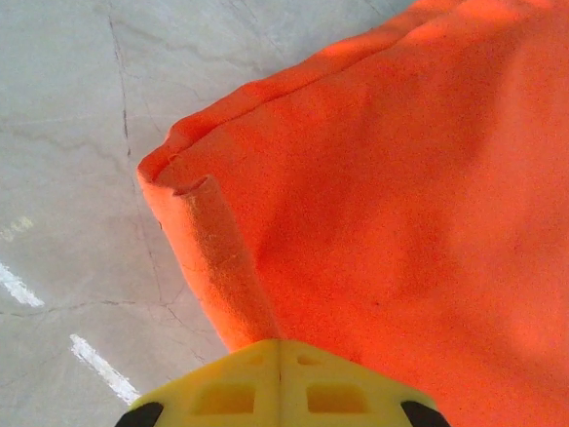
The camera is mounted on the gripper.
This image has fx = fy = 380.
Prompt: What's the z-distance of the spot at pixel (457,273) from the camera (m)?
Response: Approx. 0.183 metres

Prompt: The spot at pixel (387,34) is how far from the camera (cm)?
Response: Approx. 16.2 centimetres

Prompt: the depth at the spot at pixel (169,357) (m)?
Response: Approx. 0.159 metres

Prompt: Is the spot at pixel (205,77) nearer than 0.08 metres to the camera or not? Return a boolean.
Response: False

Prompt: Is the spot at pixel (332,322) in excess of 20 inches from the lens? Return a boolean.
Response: False

